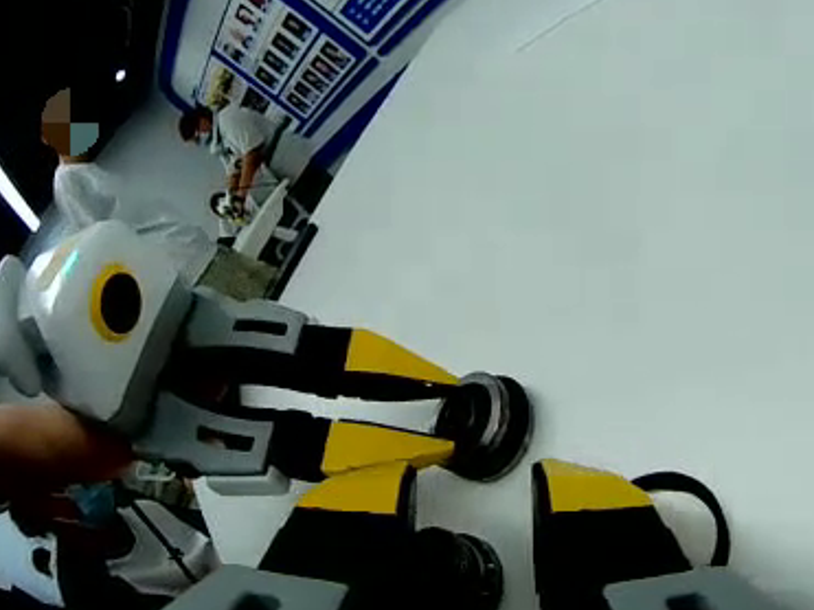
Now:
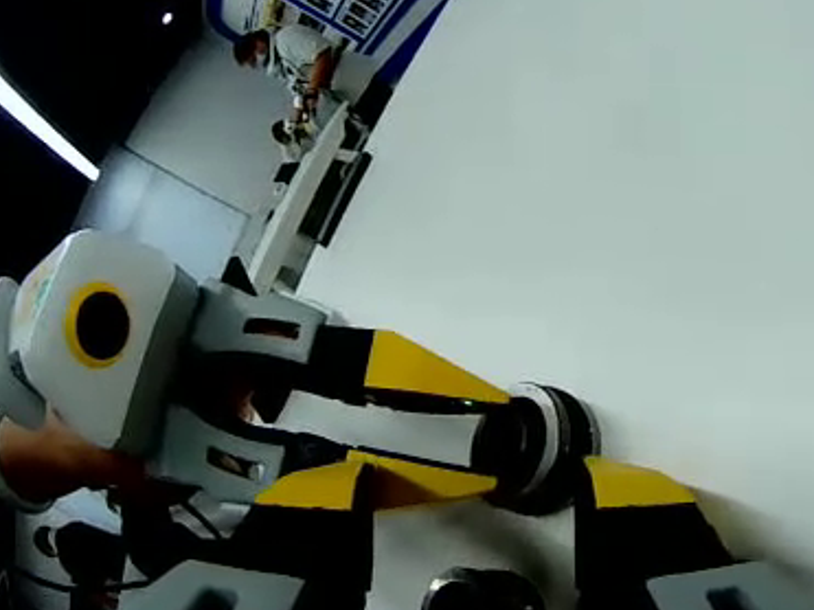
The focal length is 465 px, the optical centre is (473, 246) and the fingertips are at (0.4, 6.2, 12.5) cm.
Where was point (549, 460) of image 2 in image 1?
[492, 430]
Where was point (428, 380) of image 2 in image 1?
[397, 366]
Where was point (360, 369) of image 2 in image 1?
[342, 358]
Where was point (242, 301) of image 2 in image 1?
[230, 306]
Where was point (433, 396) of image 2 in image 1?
[401, 378]
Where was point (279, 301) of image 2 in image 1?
[264, 306]
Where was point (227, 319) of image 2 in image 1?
[217, 319]
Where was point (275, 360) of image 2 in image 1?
[264, 352]
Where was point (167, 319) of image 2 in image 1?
[169, 310]
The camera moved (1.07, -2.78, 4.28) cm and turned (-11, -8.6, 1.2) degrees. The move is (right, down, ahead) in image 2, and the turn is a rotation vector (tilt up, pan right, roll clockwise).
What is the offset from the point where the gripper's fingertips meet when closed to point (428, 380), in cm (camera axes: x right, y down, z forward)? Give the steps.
Match in image 1: (397, 366)
Lens distortion: small
With the camera's turn undone = (397, 366) rotated by (11, 8.6, -1.2) degrees = (470, 274)
Shift in y = 274 − 380 = -106 px
Pixels from centre = 274 − 246 = 28 px
Depth = (focal length × move down − pixels from centre × move ahead) / shift = (465 × (-2.78) − 28 × 4.28) / (-106) = (-1292.7 − 119.84) / (-106) = -1412.54 / (-106) = 13.3 cm
Right of the camera ≈ -1.3 cm
Down from the camera ≈ 4.0 cm
From the fingertips = (right, down, depth) − fingertips = (-1.3, 4.0, 13.3) − (0.4, 6.2, 12.5) = (-1.7, -2.2, 0.8) cm
Would closing now pinch that exact spot? no
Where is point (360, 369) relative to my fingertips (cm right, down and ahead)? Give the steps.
Match in image 1: (342, 358)
Lens distortion: small
With the camera's turn undone = (342, 358) rotated by (11, 8.6, -1.2) degrees = (419, 266)
Shift in y = 266 − 369 = -103 px
Pixels from centre = 266 − 246 = 20 px
Depth = (focal length × move down − pixels from centre × move ahead) / shift = (465 × (-2.78) − 20 × 4.28) / (-103) = (-1292.7 − 85.6) / (-103) = -1378.3 / (-103) = 13.4 cm
Right of the camera ≈ -3.4 cm
Down from the camera ≈ 3.7 cm
From the fingertips = (right, down, depth) − fingertips = (-3.4, 3.7, 13.4) − (0.4, 6.2, 12.5) = (-3.8, -2.5, 0.9) cm
Would closing now pinch that exact spot? no
